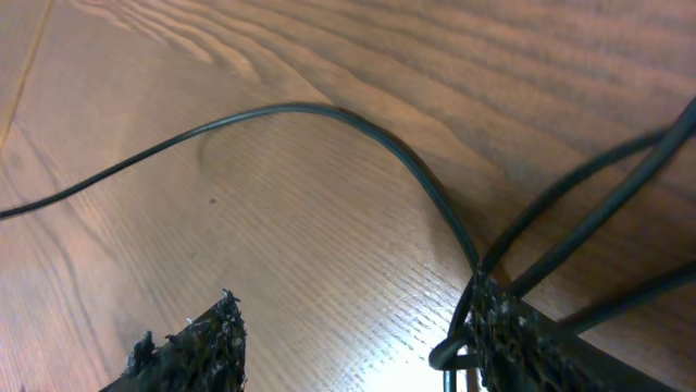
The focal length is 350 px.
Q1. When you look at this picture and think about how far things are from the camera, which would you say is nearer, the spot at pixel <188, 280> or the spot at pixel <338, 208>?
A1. the spot at pixel <338, 208>

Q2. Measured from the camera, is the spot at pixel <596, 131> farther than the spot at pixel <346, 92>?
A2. no

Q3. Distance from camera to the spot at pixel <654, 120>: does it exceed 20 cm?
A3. no

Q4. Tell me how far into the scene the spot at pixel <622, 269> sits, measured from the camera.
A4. about 12 cm

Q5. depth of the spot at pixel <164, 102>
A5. about 29 cm

